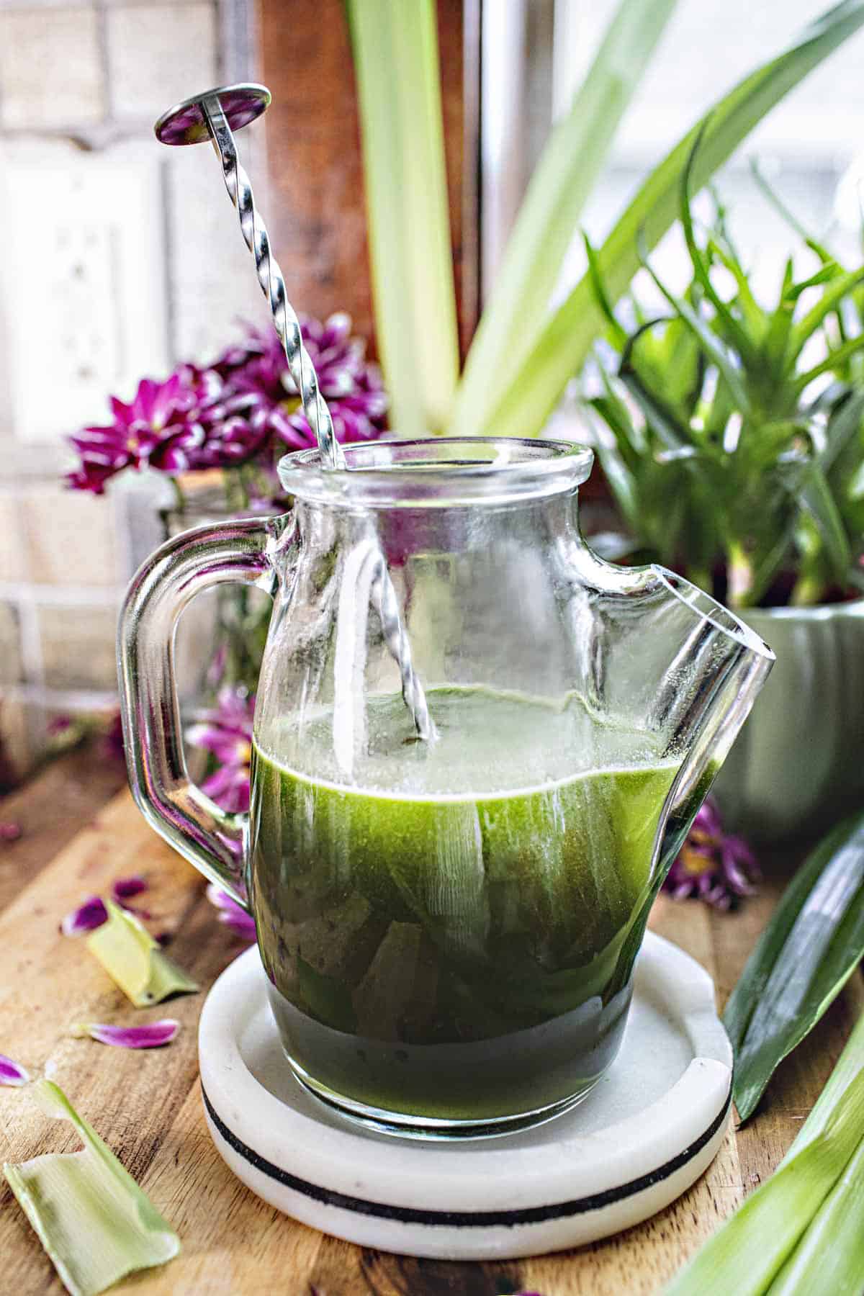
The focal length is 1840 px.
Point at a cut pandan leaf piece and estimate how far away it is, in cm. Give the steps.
Location: (136, 959)
Edge pixels: (103, 924), (168, 994)
Size in pixels = √((168 - 103)² + (994 - 924)²) = 96 px
True size ≈ 2.7 cm
Depth = focal length × true size / size in pixels = 1840 × 2.7 / 96 = 51.8 cm
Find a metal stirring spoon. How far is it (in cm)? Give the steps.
Location: (288, 328)
Edge pixels: (205, 95), (433, 738)
Size in pixels = √((433 - 205)² + (738 - 95)²) = 682 px
True size ≈ 15.0 cm
Depth = focal length × true size / size in pixels = 1840 × 15.0 / 682 = 40.5 cm
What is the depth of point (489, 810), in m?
0.40
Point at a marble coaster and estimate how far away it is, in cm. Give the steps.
Location: (478, 1174)
Edge pixels: (218, 1143), (727, 1120)
Size in pixels = √((727 - 218)² + (1143 - 1120)²) = 510 px
True size ≈ 11.6 cm
Depth = focal length × true size / size in pixels = 1840 × 11.6 / 510 = 41.9 cm
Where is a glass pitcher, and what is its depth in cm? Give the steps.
Location: (446, 770)
Edge pixels: (420, 443), (471, 1133)
Size in pixels = √((471 - 420)² + (1133 - 443)²) = 692 px
True size ≈ 15.6 cm
Depth = focal length × true size / size in pixels = 1840 × 15.6 / 692 = 41.5 cm
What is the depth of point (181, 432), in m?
0.57
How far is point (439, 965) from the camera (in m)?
0.41
